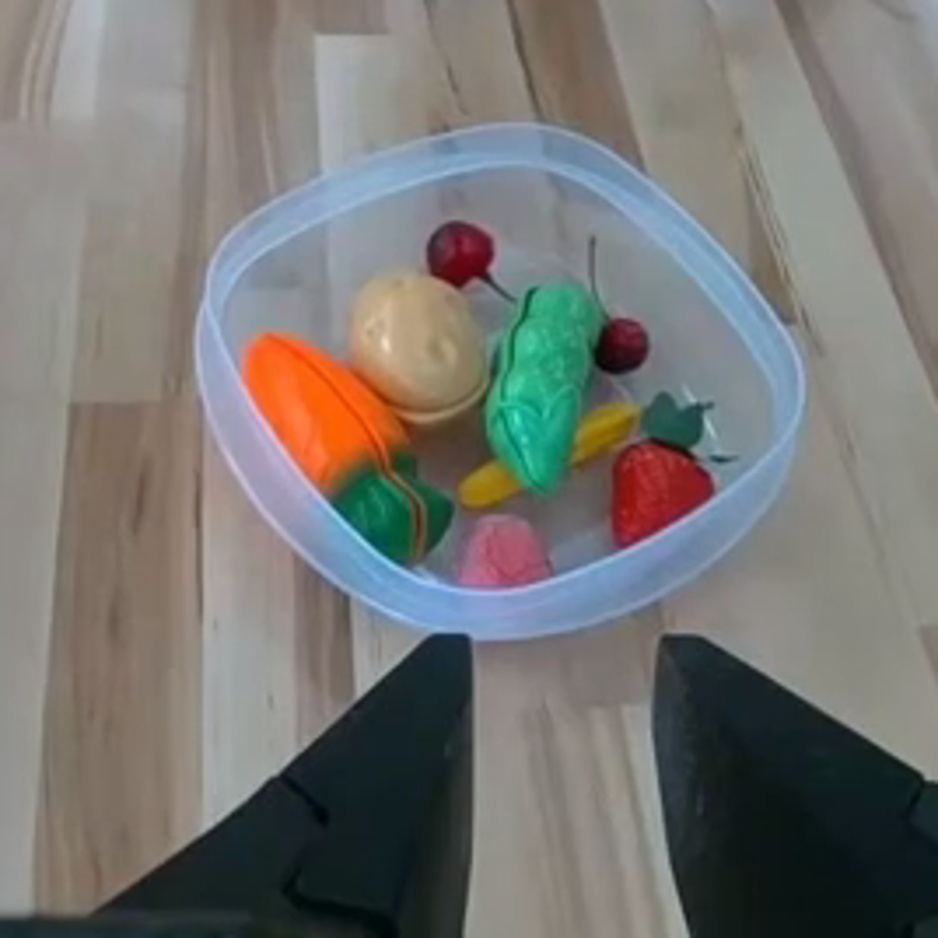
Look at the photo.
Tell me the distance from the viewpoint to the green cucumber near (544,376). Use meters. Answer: About 0.350 meters.
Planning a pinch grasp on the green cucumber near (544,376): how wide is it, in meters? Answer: About 0.029 meters.
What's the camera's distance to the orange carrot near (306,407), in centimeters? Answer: About 33.6 centimeters.
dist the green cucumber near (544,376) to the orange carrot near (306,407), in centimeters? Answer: About 7.3 centimeters.
